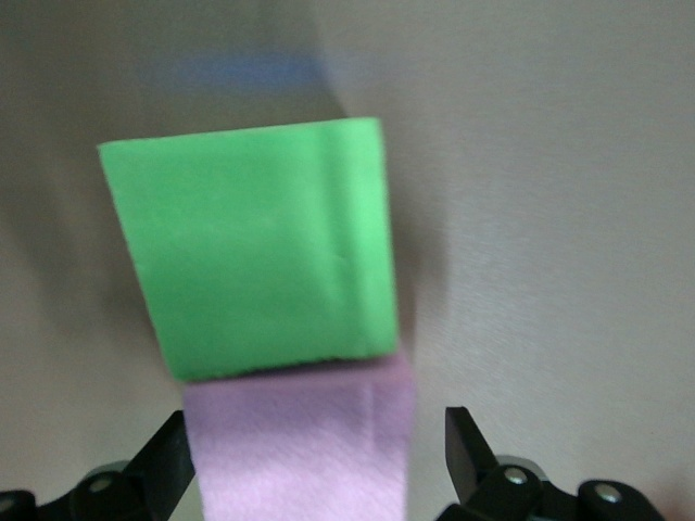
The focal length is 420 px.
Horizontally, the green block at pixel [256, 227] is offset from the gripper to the left.
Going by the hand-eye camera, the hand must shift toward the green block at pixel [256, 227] up.
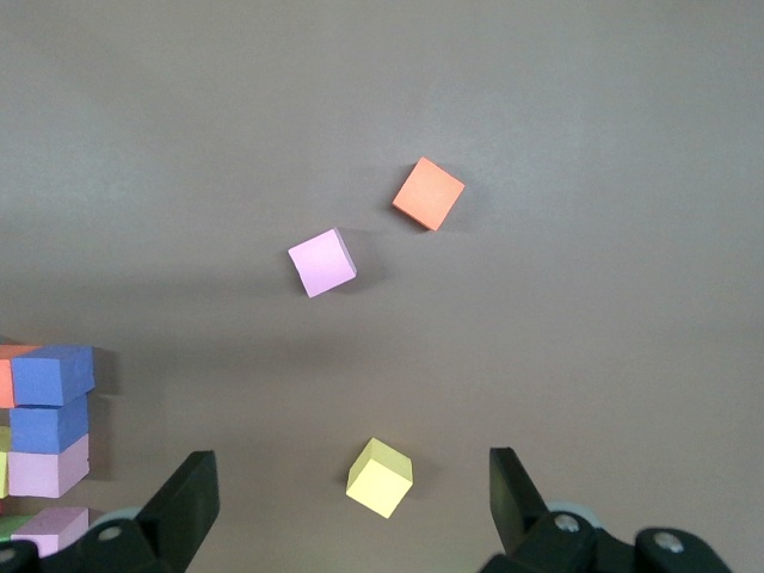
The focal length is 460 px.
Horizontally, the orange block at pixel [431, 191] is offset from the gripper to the right.
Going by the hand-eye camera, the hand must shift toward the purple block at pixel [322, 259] up.
